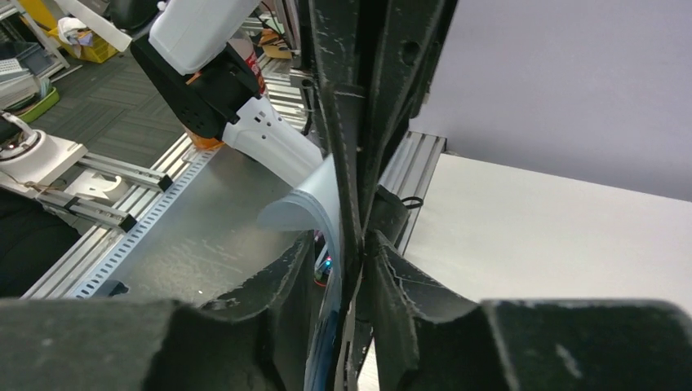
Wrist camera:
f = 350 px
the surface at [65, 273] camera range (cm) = 63.2
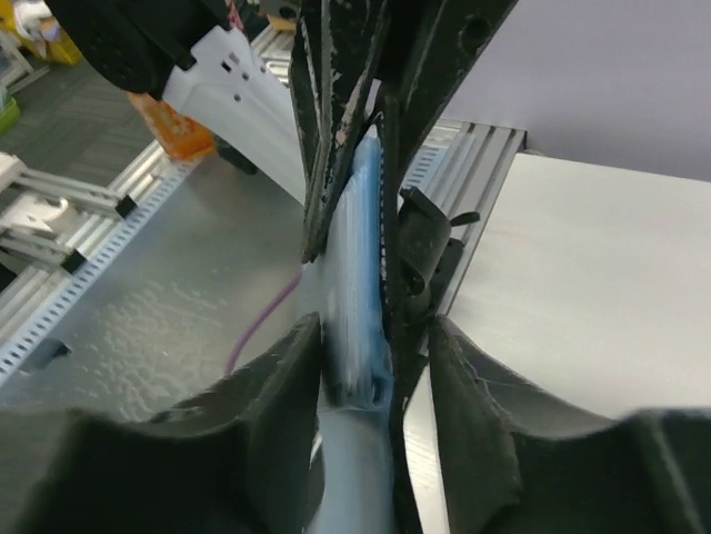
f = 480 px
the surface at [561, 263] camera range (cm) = 51.7
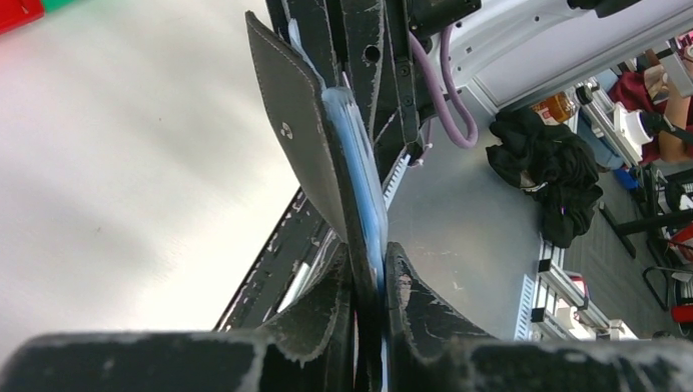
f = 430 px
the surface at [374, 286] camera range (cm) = 10.2
